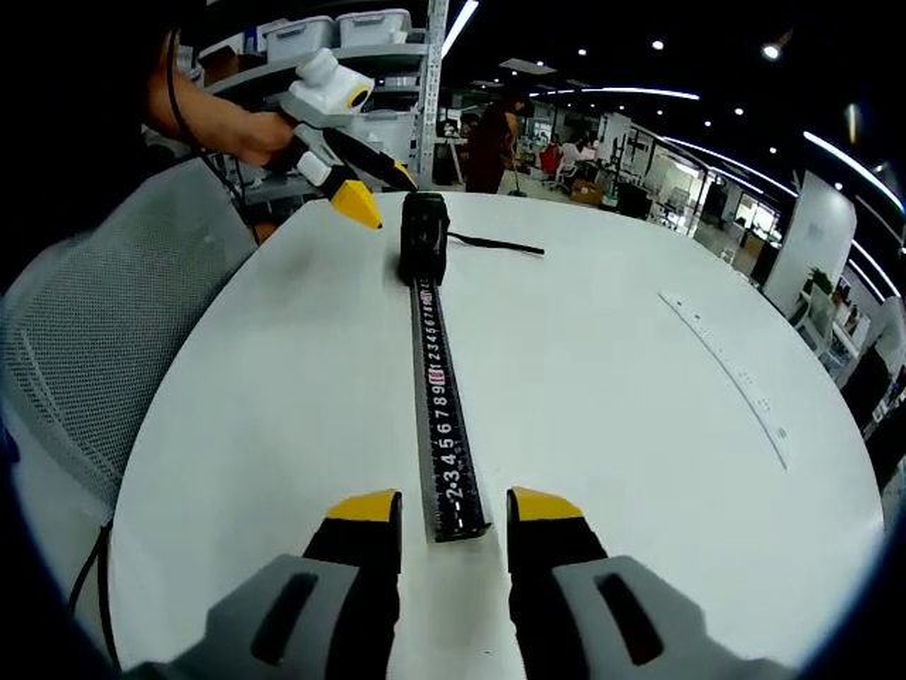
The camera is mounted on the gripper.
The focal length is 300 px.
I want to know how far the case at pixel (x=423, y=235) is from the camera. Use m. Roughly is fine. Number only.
0.26

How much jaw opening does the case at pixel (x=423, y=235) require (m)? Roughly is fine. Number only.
0.04

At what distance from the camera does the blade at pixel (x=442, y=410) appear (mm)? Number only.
172

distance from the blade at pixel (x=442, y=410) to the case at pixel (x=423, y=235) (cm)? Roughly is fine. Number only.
17

